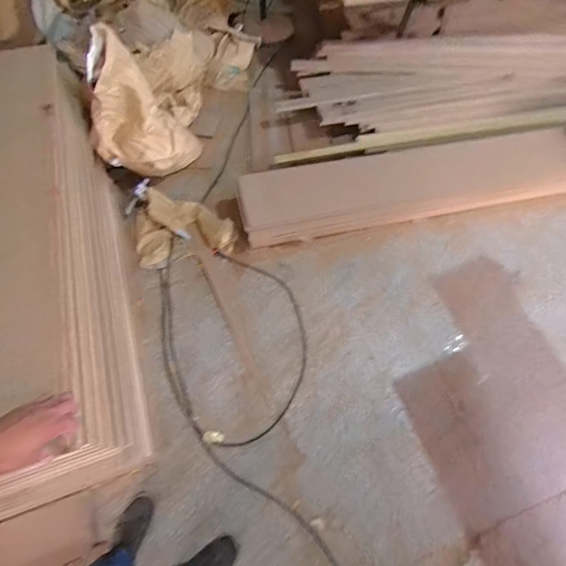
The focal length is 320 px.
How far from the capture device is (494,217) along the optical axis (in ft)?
5.154

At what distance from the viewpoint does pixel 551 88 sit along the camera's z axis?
5.985 feet

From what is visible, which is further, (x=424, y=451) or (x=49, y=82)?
(x=424, y=451)

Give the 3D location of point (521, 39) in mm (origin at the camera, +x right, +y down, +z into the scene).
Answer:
(1361, -1387, 1762)

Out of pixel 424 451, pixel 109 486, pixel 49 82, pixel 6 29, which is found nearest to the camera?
pixel 49 82

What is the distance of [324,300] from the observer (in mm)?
1390

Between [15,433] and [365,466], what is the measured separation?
41.45 inches

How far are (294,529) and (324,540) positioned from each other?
0.103 meters

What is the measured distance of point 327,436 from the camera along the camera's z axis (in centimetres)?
119.1

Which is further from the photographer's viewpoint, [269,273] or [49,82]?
[269,273]

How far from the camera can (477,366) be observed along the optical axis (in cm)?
129.4

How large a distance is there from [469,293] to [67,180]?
156.4 centimetres

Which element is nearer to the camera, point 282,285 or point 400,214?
point 282,285

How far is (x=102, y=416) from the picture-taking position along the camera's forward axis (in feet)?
2.462

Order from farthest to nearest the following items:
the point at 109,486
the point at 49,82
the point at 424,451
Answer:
the point at 424,451
the point at 109,486
the point at 49,82

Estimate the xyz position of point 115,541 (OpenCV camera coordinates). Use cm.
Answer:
(-50.0, 77.3, 99.0)

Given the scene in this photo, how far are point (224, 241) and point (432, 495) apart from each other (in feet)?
4.026

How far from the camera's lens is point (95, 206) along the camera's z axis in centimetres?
118.9

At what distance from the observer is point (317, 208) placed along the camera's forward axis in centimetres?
138.9

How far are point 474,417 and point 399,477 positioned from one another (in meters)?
0.374

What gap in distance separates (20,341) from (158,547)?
0.770 m

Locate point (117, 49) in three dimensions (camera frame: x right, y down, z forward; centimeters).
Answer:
(-54.5, -76.9, 105.8)

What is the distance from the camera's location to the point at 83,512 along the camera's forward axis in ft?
3.322
